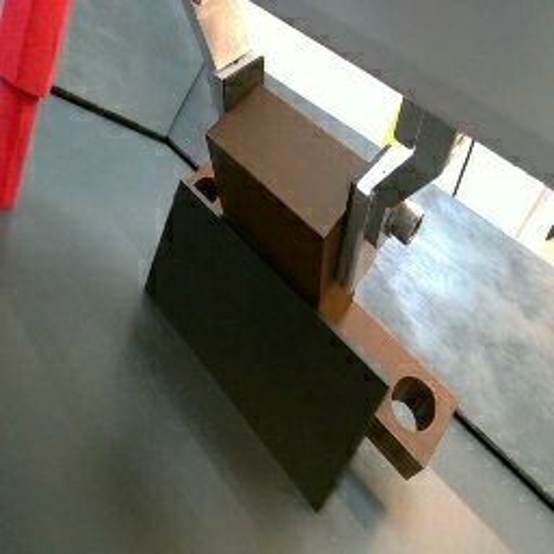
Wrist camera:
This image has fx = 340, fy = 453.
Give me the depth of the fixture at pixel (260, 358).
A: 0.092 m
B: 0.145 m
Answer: B
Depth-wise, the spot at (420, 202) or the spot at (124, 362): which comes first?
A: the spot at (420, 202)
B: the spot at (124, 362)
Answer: B
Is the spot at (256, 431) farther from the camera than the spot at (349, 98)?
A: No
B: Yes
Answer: A
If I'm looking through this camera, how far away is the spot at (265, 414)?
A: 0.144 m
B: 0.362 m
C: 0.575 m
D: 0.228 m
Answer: A
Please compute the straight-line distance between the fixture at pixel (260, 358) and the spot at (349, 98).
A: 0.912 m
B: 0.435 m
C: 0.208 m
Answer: A
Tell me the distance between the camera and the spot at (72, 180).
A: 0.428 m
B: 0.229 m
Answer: B
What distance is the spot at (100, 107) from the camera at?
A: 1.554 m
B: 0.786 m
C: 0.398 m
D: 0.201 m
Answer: C
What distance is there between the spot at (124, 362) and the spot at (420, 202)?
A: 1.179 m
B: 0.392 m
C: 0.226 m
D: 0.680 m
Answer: B
